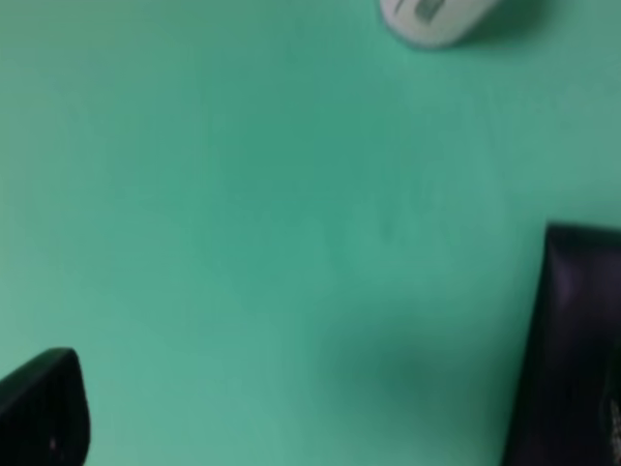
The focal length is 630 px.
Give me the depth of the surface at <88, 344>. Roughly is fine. 34 centimetres
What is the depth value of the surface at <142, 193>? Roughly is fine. 35 centimetres
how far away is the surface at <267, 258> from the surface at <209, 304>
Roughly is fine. 4 centimetres
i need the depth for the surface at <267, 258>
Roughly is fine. 35 centimetres
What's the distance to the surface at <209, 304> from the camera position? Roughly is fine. 35 centimetres
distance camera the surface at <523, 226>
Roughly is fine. 37 centimetres
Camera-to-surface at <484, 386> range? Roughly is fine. 37 centimetres
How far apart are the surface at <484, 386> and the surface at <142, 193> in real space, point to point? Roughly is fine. 22 centimetres
